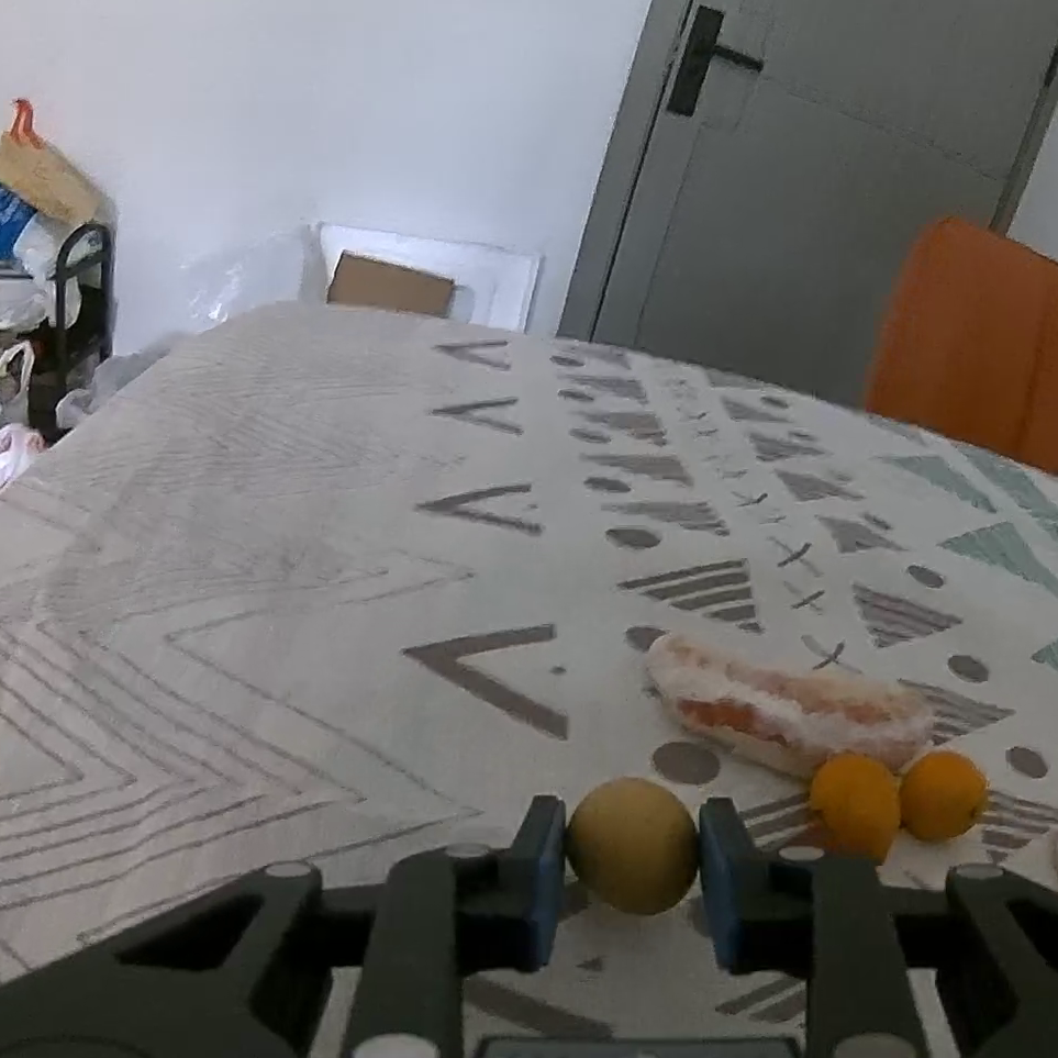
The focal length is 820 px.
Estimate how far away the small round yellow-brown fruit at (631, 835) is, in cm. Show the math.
True span ≈ 2.4 cm
Endpoints: (631, 778), (631, 913)
Apparent span = 913 - 778 = 135 px
Depth = focal length · true span / apparent span = 820 · 2.4 / 135 = 14.6 cm
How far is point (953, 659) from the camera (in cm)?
29.1
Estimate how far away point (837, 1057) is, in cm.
6.0
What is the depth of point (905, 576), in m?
0.32
